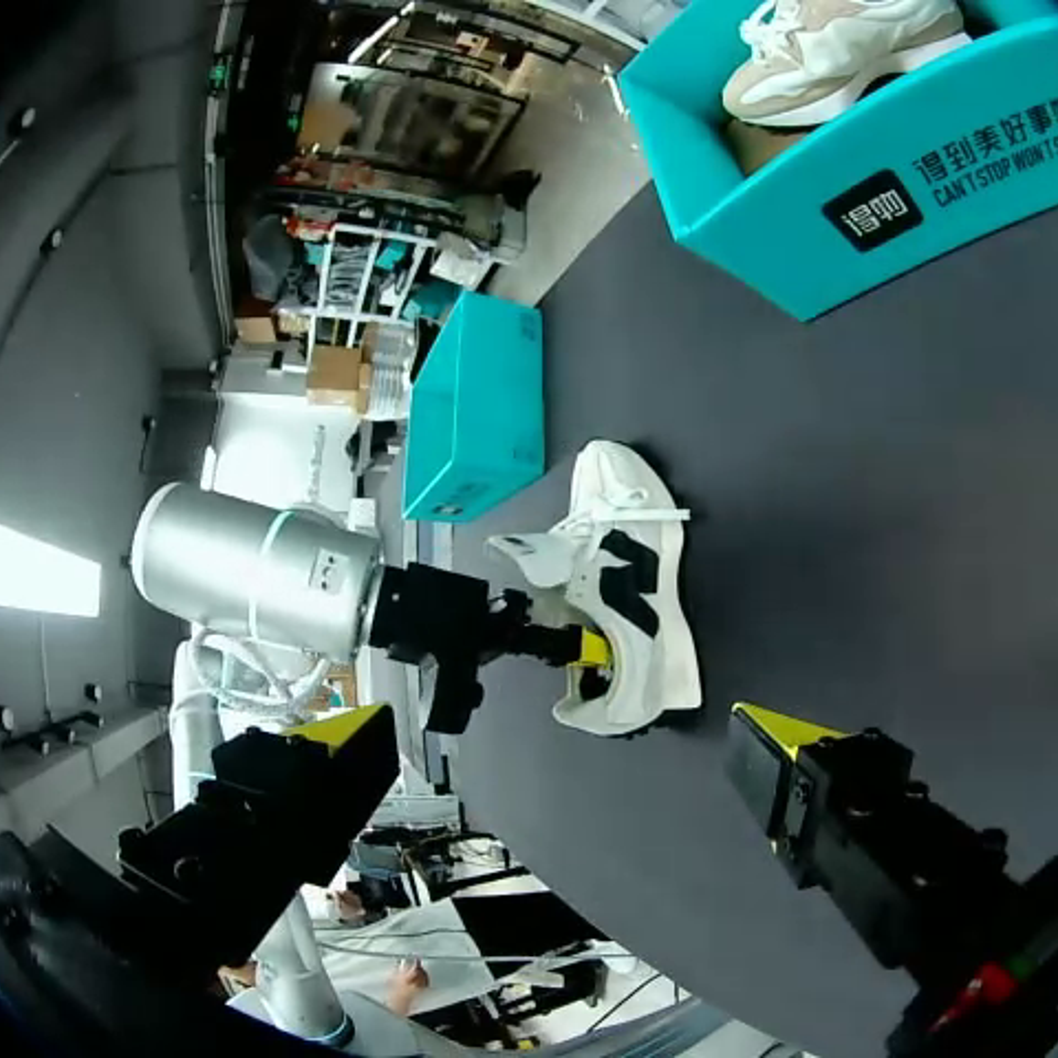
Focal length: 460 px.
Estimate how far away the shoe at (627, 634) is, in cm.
43.9
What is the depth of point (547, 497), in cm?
65.8
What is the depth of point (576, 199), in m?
2.24
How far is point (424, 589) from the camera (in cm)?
31.1
